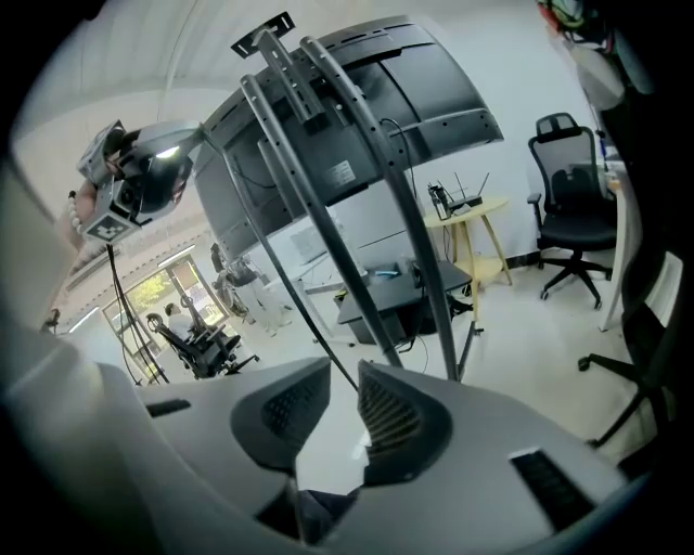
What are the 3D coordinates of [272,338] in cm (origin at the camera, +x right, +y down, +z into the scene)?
(-107.3, 94.6, 222.7)

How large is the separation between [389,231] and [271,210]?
0.922 metres

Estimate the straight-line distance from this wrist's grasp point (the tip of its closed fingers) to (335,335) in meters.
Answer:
1.629

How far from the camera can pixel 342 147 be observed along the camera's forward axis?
0.404 meters

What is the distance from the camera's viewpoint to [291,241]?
125.0 centimetres

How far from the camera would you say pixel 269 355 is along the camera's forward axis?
72.56 inches

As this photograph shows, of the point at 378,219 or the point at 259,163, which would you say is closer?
the point at 259,163

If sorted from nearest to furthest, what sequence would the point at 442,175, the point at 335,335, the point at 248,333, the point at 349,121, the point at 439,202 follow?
the point at 349,121 → the point at 439,202 → the point at 442,175 → the point at 335,335 → the point at 248,333

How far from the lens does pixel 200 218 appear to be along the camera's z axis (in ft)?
10.782

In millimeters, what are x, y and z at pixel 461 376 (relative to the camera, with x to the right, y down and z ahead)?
(603, 530, 668)

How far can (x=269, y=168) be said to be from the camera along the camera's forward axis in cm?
46.1

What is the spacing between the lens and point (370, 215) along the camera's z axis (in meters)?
1.212

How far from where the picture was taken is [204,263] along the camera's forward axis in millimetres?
3981

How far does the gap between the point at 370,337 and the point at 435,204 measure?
1035mm

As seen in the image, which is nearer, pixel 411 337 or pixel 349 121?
pixel 349 121

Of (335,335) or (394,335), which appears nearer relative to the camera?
(394,335)

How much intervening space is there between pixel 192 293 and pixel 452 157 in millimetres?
6103

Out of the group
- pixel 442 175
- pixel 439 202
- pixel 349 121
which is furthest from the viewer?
pixel 442 175

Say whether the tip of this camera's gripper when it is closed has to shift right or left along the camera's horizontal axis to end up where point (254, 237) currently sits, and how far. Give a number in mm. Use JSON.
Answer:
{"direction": "left", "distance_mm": 327}

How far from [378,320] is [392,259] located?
89.6 cm

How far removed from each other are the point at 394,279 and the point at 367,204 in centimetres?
73.5

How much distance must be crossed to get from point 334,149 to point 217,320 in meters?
5.532

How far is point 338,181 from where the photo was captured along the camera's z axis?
438mm

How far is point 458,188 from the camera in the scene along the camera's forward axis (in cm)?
105.6

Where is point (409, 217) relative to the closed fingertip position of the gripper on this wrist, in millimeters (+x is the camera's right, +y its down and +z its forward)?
(163, -194, 267)

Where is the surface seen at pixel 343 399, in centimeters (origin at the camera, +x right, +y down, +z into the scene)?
(-1.4, 82.3, 93.3)

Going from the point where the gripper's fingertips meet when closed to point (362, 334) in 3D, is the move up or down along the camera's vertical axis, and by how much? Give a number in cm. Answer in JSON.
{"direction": "down", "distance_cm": 42.3}
